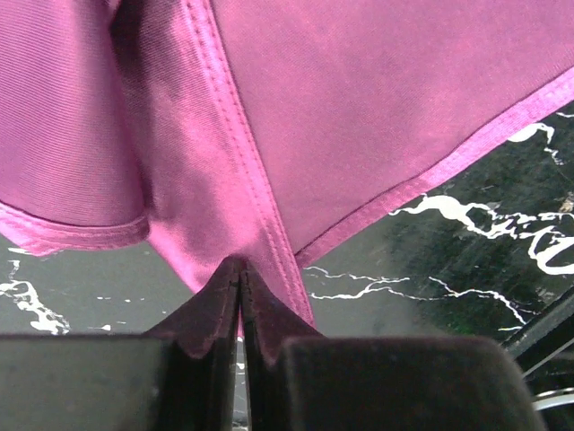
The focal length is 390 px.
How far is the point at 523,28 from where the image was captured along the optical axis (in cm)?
11.2

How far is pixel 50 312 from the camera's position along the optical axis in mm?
171

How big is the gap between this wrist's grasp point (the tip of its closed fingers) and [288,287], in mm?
22

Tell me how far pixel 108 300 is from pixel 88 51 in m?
0.119

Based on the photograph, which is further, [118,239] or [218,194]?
[218,194]

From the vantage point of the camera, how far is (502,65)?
0.388ft

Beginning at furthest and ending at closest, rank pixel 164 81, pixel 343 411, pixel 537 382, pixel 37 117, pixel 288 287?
pixel 537 382 > pixel 288 287 > pixel 164 81 > pixel 37 117 > pixel 343 411

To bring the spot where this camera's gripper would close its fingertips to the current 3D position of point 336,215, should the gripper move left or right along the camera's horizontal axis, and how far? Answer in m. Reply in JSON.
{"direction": "right", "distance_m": 0.037}

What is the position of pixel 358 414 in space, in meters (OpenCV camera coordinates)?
(0.005, 0.015, 0.030)

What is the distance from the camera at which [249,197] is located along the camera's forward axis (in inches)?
5.27

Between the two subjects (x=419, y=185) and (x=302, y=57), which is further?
(x=419, y=185)

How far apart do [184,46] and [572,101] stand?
0.118 m

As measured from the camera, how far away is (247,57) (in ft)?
0.359

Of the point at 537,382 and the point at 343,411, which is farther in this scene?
the point at 537,382

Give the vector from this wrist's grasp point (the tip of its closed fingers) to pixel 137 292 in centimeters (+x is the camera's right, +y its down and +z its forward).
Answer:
(-4.8, 1.5, 1.8)

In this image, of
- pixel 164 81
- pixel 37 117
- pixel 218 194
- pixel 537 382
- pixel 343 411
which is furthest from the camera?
pixel 537 382

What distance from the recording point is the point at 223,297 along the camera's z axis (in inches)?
3.96

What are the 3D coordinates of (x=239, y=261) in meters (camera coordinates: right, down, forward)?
(-0.018, 0.017, 0.139)

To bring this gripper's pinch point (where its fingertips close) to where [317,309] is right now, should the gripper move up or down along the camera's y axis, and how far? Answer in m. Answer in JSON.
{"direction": "down", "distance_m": 0.024}

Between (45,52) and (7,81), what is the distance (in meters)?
0.014

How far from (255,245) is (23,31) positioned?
95 mm

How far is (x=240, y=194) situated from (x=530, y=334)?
16.9 cm

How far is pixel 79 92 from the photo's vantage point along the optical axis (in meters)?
0.086

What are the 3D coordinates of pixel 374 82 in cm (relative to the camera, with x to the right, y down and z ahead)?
(2.5, -3.9, 11.8)

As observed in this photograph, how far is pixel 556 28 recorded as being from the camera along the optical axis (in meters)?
0.113

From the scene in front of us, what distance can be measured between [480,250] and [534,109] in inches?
2.45

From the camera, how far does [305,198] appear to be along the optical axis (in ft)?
0.466
